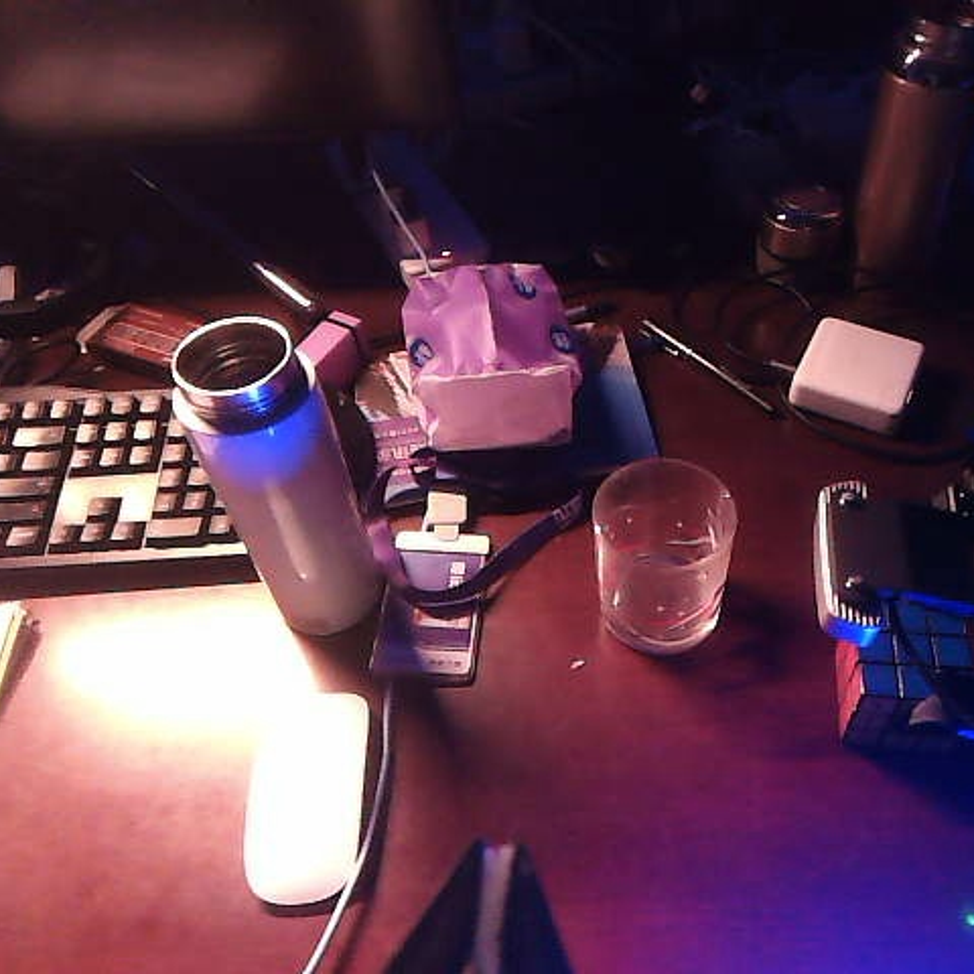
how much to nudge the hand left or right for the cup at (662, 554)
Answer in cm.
5.0 centimetres right
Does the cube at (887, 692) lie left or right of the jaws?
right
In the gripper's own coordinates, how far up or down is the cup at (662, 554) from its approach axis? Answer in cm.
21.3 centimetres down
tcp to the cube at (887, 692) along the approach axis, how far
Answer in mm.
approximately 286 millimetres
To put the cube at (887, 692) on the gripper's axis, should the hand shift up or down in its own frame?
down
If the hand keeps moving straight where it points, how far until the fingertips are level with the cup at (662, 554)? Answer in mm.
approximately 384 millimetres
